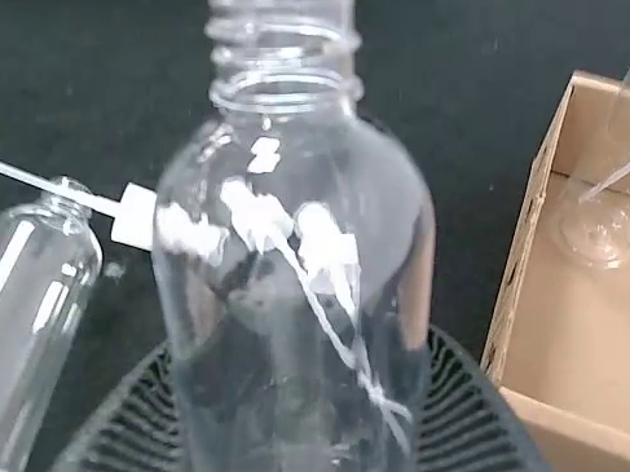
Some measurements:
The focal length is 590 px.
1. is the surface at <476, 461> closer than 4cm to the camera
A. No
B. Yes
A
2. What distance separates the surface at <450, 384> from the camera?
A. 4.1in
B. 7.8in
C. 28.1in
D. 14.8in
A
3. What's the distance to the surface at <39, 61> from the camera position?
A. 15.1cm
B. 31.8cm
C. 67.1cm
B
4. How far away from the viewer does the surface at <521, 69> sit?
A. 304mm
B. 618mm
A
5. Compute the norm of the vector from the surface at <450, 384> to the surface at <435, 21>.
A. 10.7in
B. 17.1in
A
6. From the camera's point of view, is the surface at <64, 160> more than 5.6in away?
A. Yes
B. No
A
